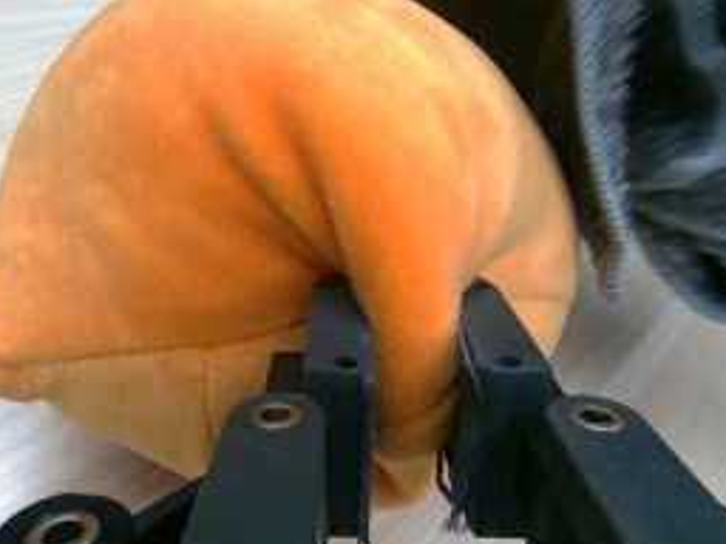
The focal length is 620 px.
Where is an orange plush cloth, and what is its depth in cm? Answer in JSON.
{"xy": [276, 134], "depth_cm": 8.4}
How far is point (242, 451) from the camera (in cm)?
6.5
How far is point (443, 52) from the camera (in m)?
0.087
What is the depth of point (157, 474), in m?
0.162
